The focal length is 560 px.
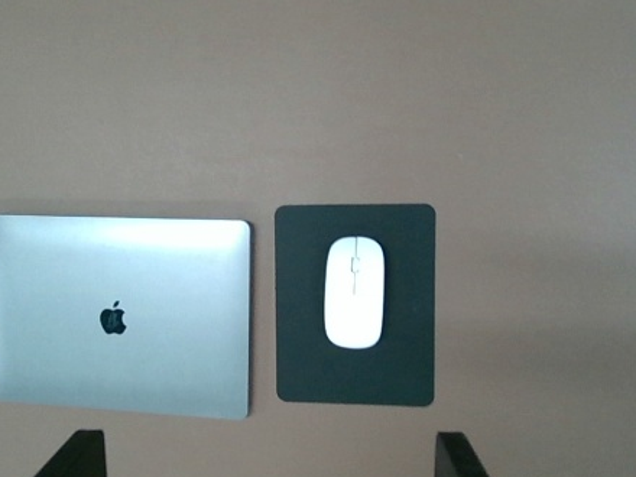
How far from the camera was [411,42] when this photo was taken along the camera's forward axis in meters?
0.563

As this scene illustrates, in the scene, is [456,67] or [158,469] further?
[158,469]

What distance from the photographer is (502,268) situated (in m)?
0.564

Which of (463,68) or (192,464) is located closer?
(463,68)

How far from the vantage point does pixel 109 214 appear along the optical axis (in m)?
0.603

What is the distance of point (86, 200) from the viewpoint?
1.985ft

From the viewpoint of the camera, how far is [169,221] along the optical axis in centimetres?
58.9

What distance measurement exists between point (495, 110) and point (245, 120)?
252 mm

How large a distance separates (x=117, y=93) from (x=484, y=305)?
0.444m

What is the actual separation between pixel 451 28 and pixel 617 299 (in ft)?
1.030

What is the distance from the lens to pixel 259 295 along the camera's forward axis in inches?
23.23

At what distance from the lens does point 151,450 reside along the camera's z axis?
2.005 ft

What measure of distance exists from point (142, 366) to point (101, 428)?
91 millimetres

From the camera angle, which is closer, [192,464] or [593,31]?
[593,31]

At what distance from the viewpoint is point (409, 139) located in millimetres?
567

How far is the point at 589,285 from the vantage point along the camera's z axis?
55.6 centimetres

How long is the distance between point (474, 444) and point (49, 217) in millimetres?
513

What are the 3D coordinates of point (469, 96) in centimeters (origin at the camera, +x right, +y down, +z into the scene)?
(14.9, -14.1, 56.0)

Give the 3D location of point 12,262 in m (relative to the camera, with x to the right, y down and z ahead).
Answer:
(-0.341, 0.027, 0.613)

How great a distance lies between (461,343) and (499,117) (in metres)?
0.228

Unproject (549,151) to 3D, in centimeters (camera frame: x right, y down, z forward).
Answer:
(22.7, -8.6, 55.4)
